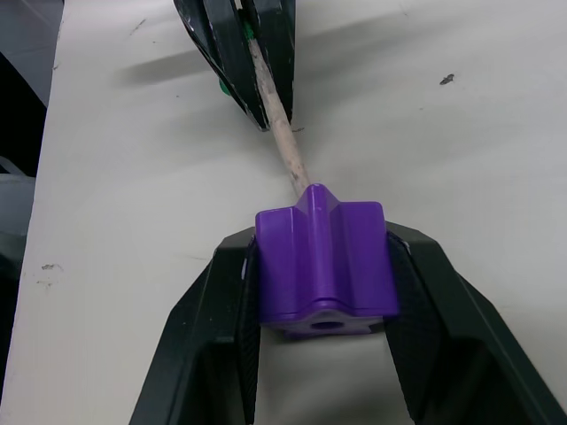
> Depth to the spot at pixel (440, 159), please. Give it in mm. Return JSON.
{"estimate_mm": 113}
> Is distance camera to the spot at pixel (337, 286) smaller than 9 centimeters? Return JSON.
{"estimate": true}
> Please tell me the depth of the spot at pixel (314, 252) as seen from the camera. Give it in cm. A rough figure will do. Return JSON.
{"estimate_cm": 7}
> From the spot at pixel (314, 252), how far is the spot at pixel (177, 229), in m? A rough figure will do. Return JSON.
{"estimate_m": 0.06}
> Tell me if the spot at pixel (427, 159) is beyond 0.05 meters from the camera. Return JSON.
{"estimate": true}
